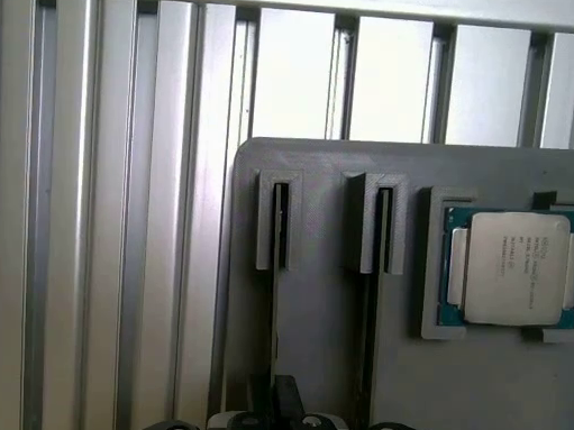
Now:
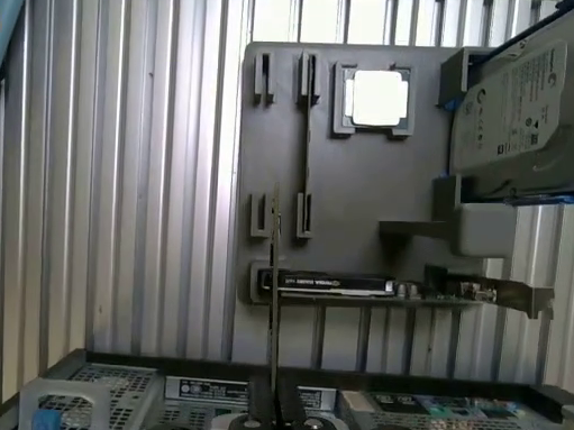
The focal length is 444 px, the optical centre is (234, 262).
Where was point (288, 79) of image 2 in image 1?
[326, 215]
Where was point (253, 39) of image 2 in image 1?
[254, 133]
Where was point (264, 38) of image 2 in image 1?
[277, 135]
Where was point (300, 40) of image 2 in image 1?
[350, 136]
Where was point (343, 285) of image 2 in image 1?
out of view
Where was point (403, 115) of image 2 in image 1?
[569, 304]
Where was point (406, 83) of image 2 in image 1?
out of view
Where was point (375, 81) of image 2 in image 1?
[514, 233]
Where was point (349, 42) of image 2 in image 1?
[450, 138]
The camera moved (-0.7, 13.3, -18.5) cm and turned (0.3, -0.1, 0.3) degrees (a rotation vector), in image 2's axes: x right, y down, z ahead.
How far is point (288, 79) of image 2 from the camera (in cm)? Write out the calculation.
Match in image 1: (326, 215)
Lens distortion: small
Without the rotation = (326, 215) rotated by (-0.3, 0.1, -0.3) degrees = (327, 217)
Disparity in y = 217 - 79 = 138 px
Pixels from centre = 217 - 262 = -45 px
Depth = (focal length * move down - pixels from centre * move ahead) / disparity = (444 * 13.3 - (-45) * (-18.5)) / 138 = (5905.2 - 832.5) / 138 = 5072.7 / 138 = 36.8 cm
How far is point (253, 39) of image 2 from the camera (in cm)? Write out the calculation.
Match in image 1: (254, 133)
Lens distortion: small
Without the rotation = (254, 133) rotated by (-0.3, 0.1, -0.3) degrees = (254, 135)
Disparity in y = 135 - 39 = 96 px
Pixels from centre = 135 - 262 = -127 px
Depth = (focal length * move down - pixels from centre * move ahead) / disparity = (444 * 13.3 - (-127) * (-18.5)) / 96 = (5905.2 - 2349.5) / 96 = 3555.7 / 96 = 37.0 cm
